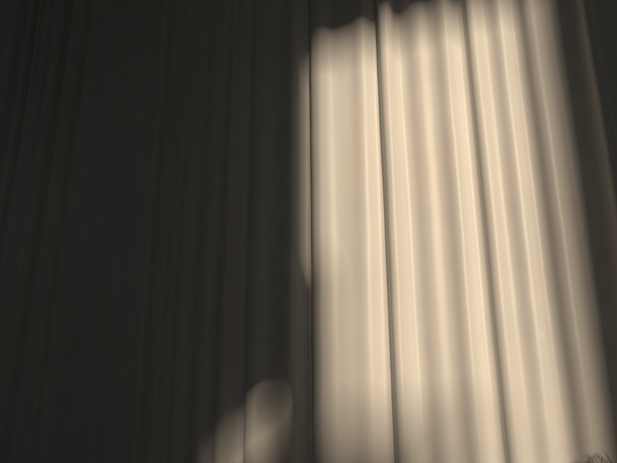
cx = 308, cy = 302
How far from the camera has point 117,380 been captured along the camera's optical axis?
443cm

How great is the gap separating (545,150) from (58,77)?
194 inches

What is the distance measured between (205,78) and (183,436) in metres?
3.16

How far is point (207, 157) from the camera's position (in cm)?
454

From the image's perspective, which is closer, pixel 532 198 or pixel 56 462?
pixel 532 198

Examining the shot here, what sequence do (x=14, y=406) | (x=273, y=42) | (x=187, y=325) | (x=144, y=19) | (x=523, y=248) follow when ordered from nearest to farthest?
(x=523, y=248) → (x=187, y=325) → (x=273, y=42) → (x=14, y=406) → (x=144, y=19)

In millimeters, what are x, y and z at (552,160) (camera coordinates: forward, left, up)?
(3377, -1558, 908)

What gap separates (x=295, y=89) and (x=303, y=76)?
6.5 inches

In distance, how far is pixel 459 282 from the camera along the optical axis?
3.47 metres

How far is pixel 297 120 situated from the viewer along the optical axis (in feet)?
14.1

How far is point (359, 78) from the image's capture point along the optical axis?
4.13 m

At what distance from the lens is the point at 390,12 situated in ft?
13.5

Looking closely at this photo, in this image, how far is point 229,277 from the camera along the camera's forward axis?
13.7 feet

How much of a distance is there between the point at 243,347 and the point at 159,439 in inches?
38.6

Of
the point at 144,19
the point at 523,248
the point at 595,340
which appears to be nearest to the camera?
the point at 595,340

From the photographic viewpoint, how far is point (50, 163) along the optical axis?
17.8ft

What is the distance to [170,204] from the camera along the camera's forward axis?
15.1 feet

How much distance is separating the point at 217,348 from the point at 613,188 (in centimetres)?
289

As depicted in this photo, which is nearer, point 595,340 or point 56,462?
point 595,340

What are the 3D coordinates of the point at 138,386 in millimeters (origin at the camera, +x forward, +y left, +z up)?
(4278, 1375, -670)

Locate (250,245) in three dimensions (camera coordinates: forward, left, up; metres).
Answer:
(4.15, 0.45, 0.45)

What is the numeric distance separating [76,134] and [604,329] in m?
5.01
